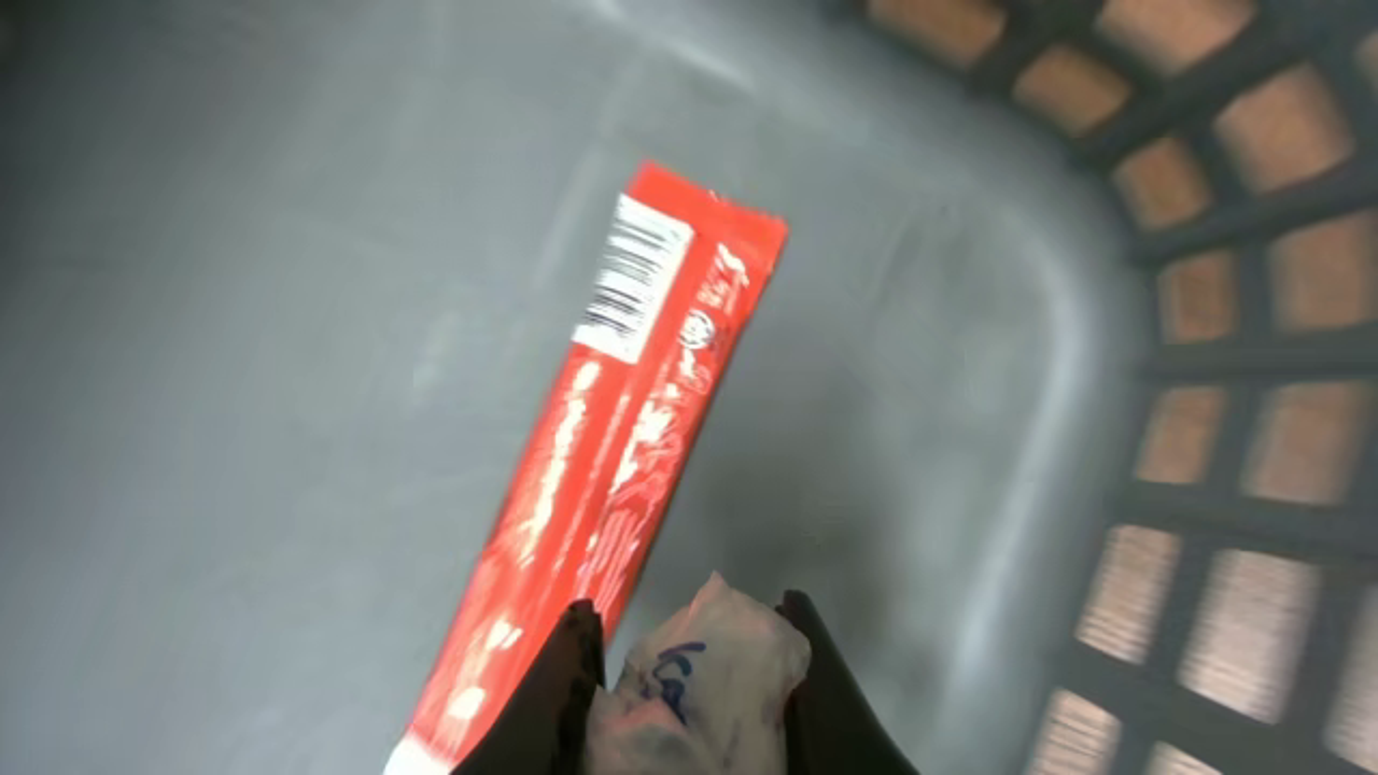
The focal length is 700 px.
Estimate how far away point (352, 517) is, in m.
0.15
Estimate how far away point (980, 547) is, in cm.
16.5
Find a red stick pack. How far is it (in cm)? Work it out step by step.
Pixel: (692, 250)
Edge pixels: (520, 469), (658, 529)
Apparent size = √((658 − 520)² + (529 − 469)²) = 150 px
Real size ≈ 3.3 cm
Depth = focal length × real size / apparent size = 700 × 3.3 / 150 = 15.4 cm
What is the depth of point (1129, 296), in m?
0.16
